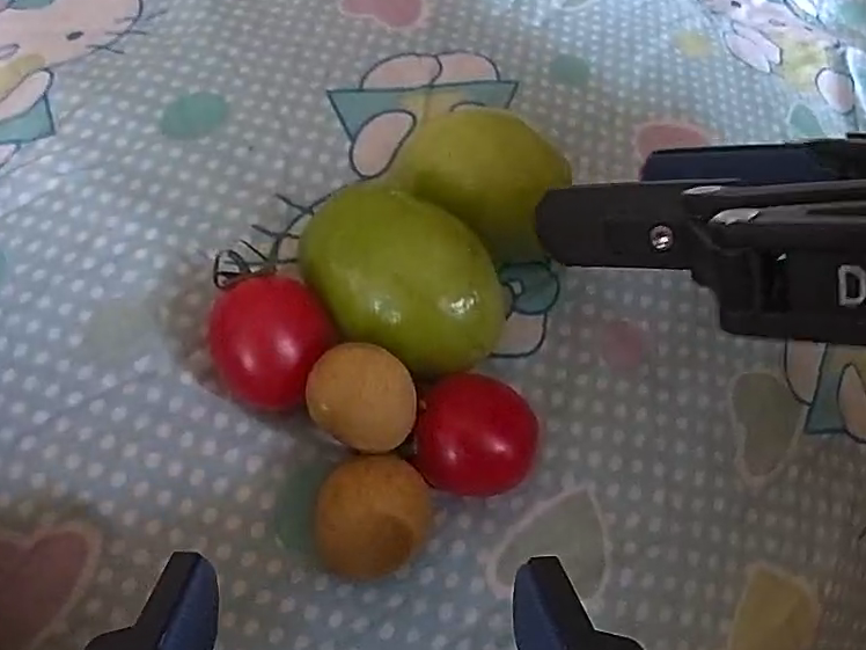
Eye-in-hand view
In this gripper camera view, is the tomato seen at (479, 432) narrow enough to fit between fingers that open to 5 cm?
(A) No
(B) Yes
B
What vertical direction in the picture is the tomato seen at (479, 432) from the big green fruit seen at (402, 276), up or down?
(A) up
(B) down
B
